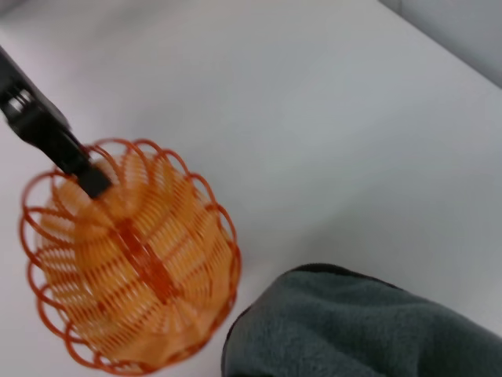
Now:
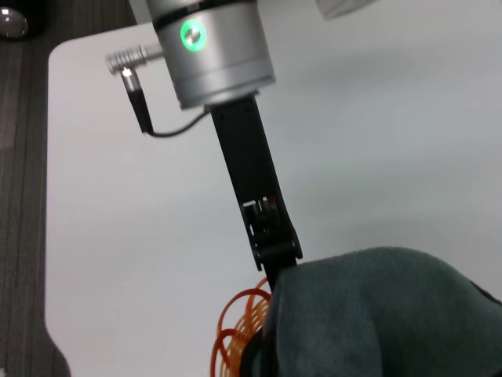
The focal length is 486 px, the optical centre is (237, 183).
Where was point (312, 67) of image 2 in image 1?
out of view
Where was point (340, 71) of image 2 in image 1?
out of view
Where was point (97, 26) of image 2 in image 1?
out of view
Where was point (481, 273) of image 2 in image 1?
[286, 103]
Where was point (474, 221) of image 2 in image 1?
[269, 66]
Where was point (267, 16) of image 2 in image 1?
out of view
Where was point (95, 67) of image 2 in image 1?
out of view
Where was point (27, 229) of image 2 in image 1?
out of view
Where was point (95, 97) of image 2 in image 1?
out of view
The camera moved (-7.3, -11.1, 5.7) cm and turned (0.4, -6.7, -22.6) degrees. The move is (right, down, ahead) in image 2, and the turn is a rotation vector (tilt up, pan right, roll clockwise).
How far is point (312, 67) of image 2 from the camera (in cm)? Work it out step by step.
In image 1: out of view, so can't triangulate
Depth ≈ 48.0 cm
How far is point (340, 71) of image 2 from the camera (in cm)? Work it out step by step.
In image 1: out of view, so can't triangulate
Depth ≈ 47.4 cm
